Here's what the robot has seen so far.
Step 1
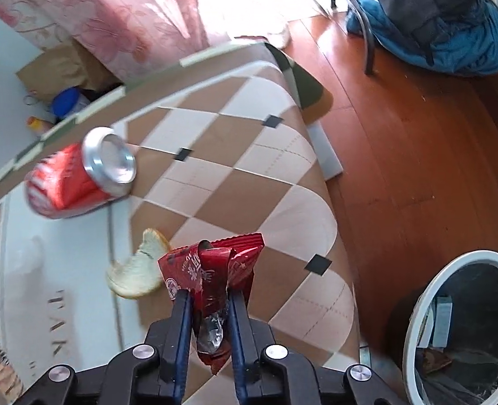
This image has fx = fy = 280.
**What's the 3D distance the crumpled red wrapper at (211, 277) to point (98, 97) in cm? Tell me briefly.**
About 110.2 cm apart.

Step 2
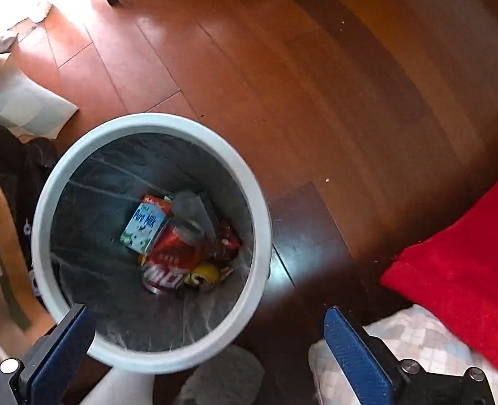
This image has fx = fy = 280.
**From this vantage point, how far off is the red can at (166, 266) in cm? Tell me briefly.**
Around 37.0 cm.

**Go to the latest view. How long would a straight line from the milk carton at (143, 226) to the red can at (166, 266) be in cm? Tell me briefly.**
Roughly 7.5 cm in a straight line.

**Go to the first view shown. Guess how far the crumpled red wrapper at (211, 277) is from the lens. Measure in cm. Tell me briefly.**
Depth: 10.7 cm.

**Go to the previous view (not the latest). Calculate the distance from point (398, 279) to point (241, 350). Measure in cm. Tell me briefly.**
Roughly 59.5 cm.

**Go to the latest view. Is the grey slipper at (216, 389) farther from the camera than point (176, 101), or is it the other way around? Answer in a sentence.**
It's point (176, 101).

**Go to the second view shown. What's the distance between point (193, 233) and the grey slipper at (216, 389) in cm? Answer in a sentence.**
I get 28.3 cm.

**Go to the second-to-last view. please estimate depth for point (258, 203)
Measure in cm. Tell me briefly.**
Maybe 20.4 cm.

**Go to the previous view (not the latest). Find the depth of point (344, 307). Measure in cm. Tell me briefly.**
Maybe 16.9 cm.

